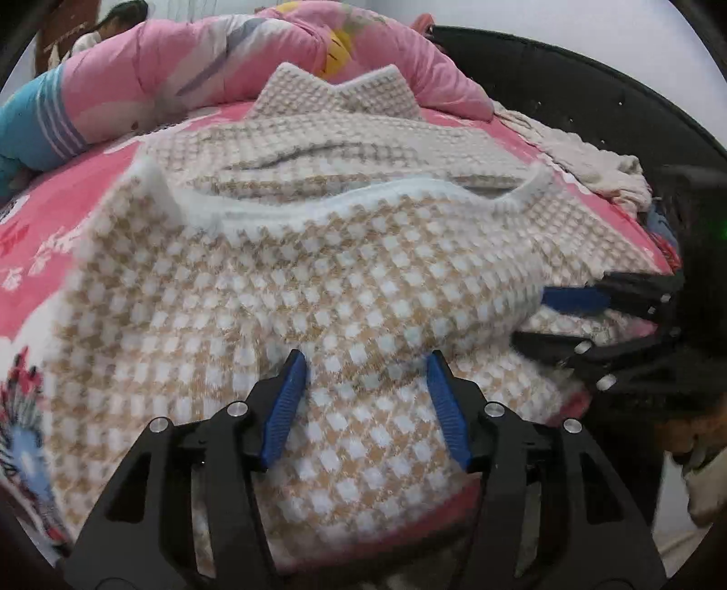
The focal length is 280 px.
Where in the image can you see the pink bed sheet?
(54,253)

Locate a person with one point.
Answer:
[113,22]

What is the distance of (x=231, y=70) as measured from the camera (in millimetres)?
391

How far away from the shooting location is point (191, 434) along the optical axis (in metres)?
0.07

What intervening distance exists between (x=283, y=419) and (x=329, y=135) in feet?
0.69

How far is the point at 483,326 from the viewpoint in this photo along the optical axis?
0.13 metres

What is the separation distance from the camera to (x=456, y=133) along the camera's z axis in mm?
305

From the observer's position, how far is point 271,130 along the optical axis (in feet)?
0.68

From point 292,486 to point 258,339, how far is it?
60 millimetres

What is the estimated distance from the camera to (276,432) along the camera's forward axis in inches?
2.95

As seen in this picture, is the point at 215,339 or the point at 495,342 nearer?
the point at 215,339

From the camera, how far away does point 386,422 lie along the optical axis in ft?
0.33

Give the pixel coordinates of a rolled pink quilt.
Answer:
(191, 68)

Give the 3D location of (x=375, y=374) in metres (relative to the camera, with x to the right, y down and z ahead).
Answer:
(0.005, 0.034, 0.110)

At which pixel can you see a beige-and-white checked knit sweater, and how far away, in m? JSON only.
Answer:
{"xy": [291, 290], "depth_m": 0.127}

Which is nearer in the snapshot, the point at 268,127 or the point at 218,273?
the point at 218,273

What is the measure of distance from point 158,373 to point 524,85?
4.007ft

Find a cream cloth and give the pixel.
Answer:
(599, 164)

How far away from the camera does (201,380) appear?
0.295 ft

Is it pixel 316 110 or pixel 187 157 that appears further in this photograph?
pixel 316 110

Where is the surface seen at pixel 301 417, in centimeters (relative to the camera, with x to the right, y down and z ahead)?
(-2.4, 4.9, 9.8)

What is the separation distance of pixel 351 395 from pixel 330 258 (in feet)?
0.22
